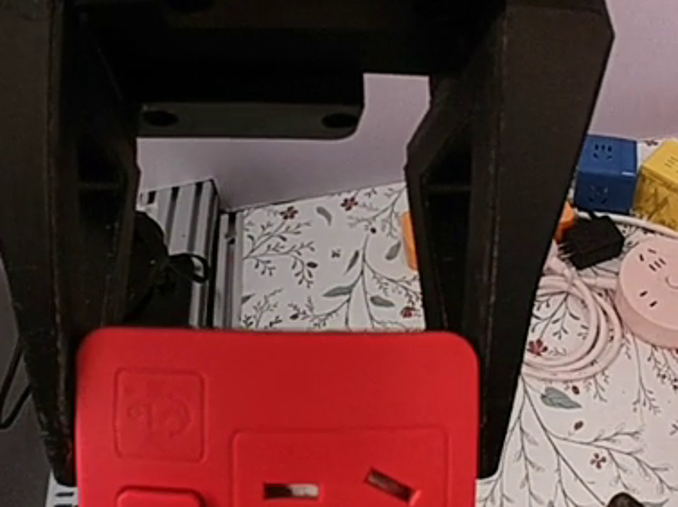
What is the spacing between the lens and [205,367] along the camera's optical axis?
8.3 cm

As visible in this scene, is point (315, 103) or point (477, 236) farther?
point (315, 103)

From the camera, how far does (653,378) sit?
0.442 m

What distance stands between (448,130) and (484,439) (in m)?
0.056

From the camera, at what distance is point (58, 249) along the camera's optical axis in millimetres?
82

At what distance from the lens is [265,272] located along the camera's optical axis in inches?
23.09

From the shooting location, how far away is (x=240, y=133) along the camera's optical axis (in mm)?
138

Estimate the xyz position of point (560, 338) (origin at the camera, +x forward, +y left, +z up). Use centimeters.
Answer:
(48.3, -18.3, -7.2)

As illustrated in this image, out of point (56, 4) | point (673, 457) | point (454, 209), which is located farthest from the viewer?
point (673, 457)

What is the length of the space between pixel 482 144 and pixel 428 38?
0.030 m

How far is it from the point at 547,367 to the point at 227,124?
0.397 m

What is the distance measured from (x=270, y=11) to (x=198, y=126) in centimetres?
4.8

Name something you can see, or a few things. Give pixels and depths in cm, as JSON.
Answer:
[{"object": "cube", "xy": [277, 498], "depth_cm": 8.1}]

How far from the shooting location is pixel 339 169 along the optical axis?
0.697m

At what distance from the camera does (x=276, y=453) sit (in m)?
0.082

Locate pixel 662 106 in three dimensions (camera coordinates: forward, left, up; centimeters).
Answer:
(65.8, -39.3, 17.4)

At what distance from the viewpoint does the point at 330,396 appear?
3.30 inches
